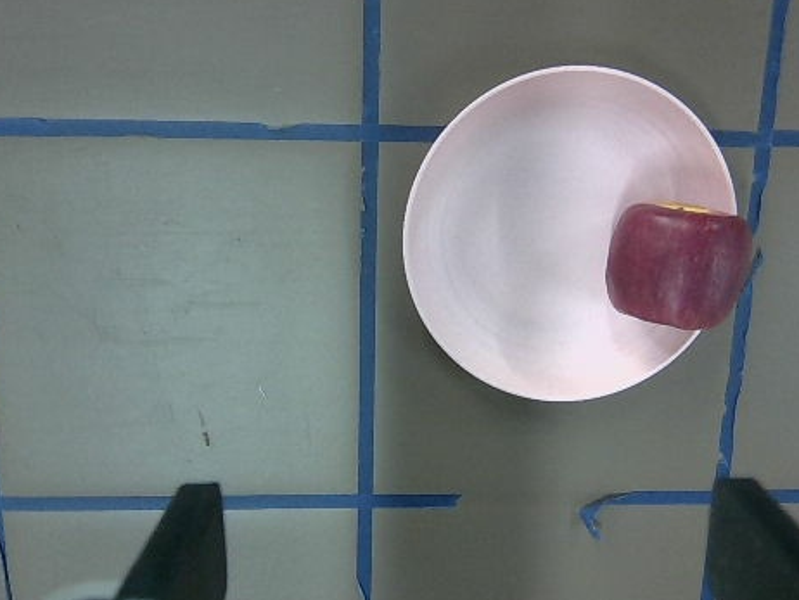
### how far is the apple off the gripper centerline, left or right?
126 millimeters to the right.

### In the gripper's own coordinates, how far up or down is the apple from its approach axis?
7 millimeters up.

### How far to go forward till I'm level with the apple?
279 millimeters.

